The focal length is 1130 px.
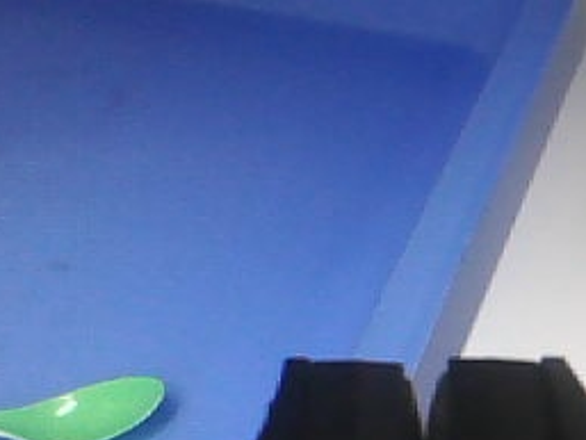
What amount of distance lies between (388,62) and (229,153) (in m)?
0.06

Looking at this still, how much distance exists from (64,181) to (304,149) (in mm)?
67

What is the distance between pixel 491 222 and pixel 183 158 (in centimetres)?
9.1

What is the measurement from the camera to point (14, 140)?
34.3cm

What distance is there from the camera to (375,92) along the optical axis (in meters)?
0.34

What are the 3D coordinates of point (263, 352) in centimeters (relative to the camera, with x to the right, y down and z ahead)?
(-0.7, 3.1, 27.1)

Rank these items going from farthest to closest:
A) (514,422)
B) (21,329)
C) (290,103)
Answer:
(290,103), (21,329), (514,422)

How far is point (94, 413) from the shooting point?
25.7 centimetres

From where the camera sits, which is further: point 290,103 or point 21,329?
point 290,103

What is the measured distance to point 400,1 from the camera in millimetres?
361

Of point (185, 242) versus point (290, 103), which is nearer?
point (185, 242)

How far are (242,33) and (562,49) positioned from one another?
10.5 cm

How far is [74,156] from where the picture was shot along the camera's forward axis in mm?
334

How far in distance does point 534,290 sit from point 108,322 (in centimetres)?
10.5

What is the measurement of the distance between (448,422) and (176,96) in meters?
0.25

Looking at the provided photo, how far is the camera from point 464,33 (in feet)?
1.16

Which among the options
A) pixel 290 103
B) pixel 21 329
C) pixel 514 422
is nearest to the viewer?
pixel 514 422

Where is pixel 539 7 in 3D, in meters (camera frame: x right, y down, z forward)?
(0.071, -0.061, 0.317)

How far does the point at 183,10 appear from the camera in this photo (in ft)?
1.27

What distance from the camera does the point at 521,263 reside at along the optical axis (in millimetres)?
287

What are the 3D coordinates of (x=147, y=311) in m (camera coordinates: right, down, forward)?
(-0.035, 0.022, 0.286)

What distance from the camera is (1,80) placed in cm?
36.6
